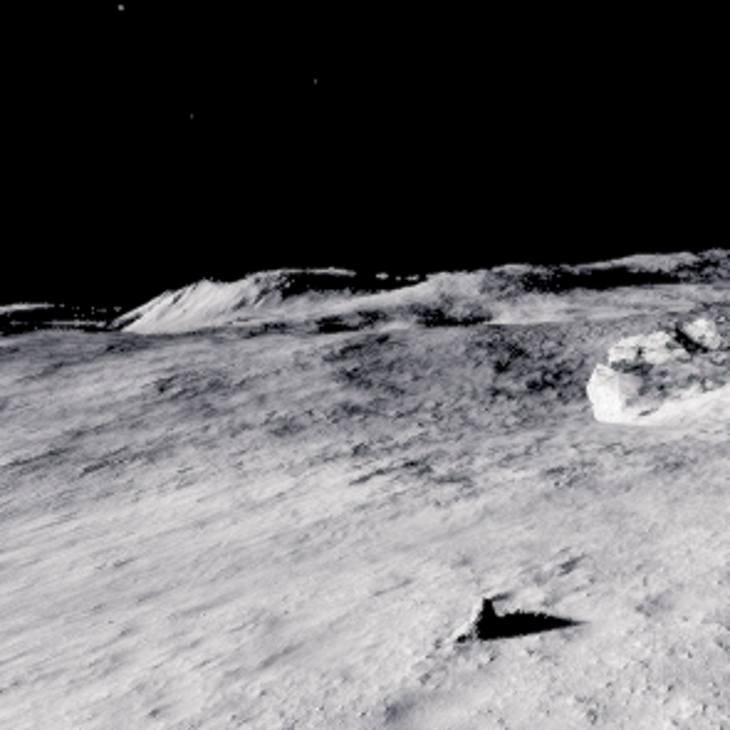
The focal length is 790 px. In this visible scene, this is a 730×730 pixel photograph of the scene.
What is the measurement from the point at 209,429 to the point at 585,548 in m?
49.0

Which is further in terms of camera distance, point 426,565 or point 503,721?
point 426,565

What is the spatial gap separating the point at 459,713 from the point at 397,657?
1.85 metres

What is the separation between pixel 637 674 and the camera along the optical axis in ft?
21.4

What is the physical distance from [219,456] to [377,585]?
35.6 metres

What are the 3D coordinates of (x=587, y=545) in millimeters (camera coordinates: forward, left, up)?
(11526, -3203, -2635)

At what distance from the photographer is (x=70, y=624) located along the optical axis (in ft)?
43.6

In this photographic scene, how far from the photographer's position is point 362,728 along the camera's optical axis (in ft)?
21.8

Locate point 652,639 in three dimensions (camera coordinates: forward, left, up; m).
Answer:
(7.23, -2.58, -2.50)

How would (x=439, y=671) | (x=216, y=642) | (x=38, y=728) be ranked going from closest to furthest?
1. (x=439, y=671)
2. (x=38, y=728)
3. (x=216, y=642)

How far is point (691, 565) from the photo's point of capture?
9372 mm

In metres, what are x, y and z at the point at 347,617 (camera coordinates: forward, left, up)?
(10.31, 0.24, -3.29)

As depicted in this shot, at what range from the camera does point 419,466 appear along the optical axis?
30.1 metres

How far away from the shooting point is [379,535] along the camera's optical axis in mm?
16070

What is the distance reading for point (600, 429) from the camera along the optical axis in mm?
37165

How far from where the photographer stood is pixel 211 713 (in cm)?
780

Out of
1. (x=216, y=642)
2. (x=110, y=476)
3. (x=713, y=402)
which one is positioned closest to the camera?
(x=216, y=642)

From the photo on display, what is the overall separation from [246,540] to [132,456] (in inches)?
1347

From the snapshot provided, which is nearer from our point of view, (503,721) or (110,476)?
(503,721)

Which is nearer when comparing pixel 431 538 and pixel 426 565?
pixel 426 565

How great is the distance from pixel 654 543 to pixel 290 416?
49.6 metres

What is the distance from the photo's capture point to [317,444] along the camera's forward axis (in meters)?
46.2

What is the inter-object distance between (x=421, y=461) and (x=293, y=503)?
28.3ft
